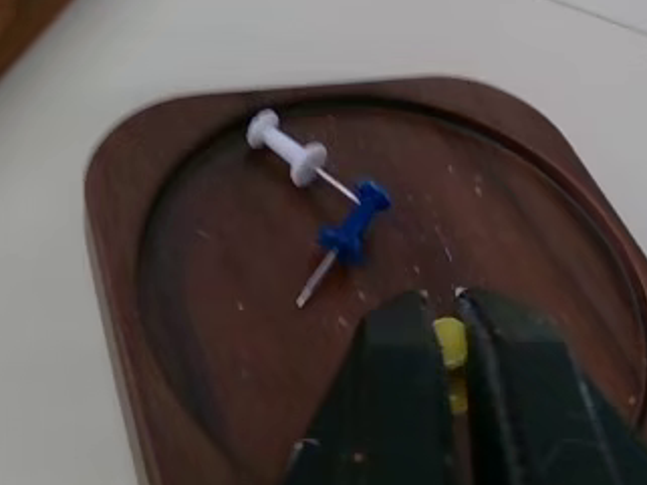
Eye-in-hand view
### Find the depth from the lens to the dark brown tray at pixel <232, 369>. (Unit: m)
0.120 meters.

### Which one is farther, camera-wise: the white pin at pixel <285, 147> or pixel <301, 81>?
It's pixel <301, 81>.

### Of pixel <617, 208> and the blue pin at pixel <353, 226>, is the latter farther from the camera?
No.

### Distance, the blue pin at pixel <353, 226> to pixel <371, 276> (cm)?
Approximately 0.9 centimeters.

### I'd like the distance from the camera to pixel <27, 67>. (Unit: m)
About 0.160 meters from the camera.

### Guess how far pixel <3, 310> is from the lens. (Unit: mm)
Looks like 126 millimeters.

